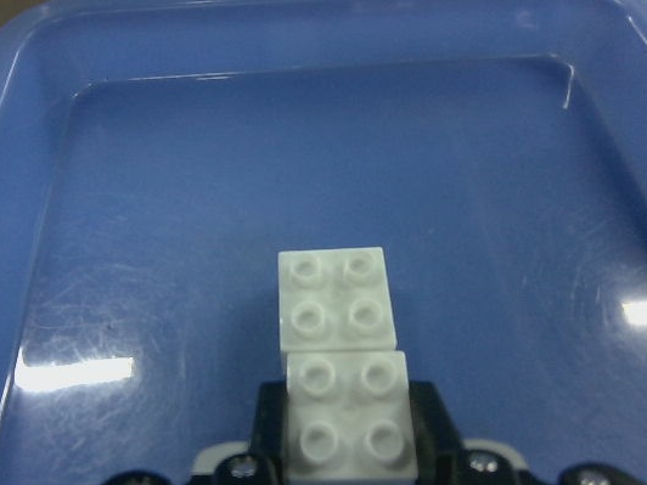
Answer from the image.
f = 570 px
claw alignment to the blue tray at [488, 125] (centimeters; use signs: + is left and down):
-6.2, -8.5
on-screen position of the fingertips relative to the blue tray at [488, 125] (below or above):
below
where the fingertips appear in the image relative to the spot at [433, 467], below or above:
above
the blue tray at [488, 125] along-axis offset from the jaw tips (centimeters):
7.9
